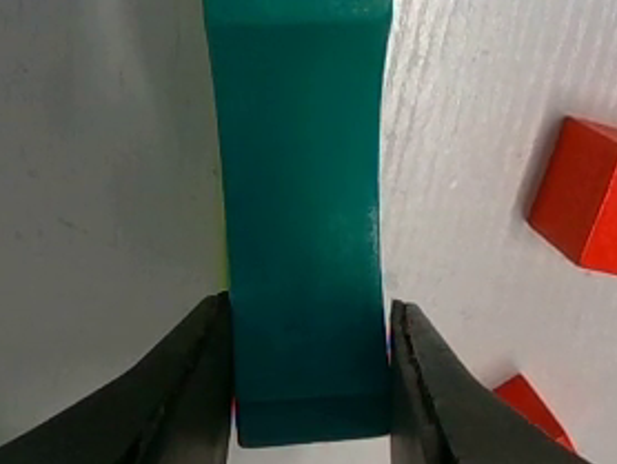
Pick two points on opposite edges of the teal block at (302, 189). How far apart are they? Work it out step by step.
Physical size ≈ 2.3 cm
Edge pixels: (225, 189), (376, 189)
Size in the image = 376 − 225 = 151 px
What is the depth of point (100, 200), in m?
0.168
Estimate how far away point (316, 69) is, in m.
0.124
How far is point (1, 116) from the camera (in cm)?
15.9
